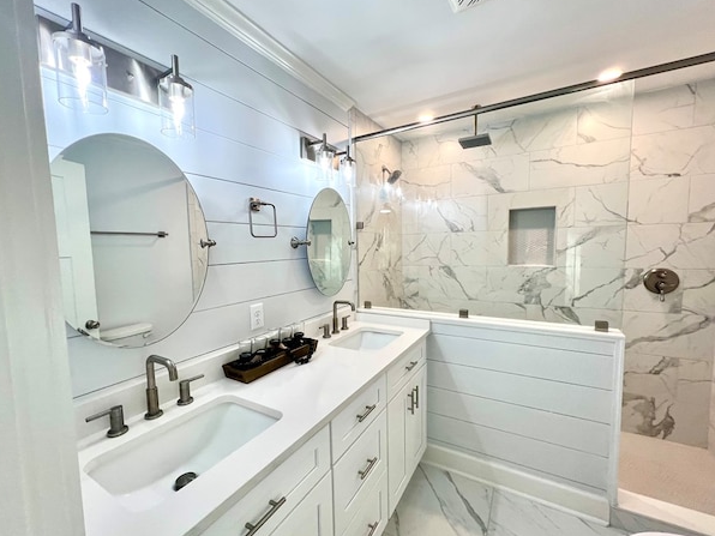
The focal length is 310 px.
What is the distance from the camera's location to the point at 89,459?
2.64ft

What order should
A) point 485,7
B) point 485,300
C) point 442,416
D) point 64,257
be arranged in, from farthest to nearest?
1. point 485,300
2. point 442,416
3. point 485,7
4. point 64,257

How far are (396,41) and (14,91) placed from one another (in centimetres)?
164

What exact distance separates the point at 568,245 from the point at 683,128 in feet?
3.27

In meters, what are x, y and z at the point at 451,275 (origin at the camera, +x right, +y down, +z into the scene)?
(0.81, 0.06, 2.68)

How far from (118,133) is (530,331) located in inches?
79.8

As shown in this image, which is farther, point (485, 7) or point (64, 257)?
point (485, 7)

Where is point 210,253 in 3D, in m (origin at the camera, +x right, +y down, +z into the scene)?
(-0.61, -0.06, 1.26)

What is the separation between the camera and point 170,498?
675 mm

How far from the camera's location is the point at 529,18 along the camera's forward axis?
4.62 ft

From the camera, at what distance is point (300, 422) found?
0.94 meters

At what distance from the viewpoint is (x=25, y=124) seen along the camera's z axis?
0.30m

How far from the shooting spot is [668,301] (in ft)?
7.09

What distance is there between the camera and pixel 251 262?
144 centimetres

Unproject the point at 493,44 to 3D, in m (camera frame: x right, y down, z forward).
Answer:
(0.69, -1.13, 1.58)

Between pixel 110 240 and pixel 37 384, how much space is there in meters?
0.83

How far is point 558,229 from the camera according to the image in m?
2.32

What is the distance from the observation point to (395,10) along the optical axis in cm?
133

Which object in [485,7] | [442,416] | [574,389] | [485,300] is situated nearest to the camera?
[485,7]

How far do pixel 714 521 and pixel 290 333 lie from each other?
2.20 m

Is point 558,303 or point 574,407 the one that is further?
point 558,303

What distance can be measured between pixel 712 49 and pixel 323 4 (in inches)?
80.5

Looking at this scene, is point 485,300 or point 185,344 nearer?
point 185,344
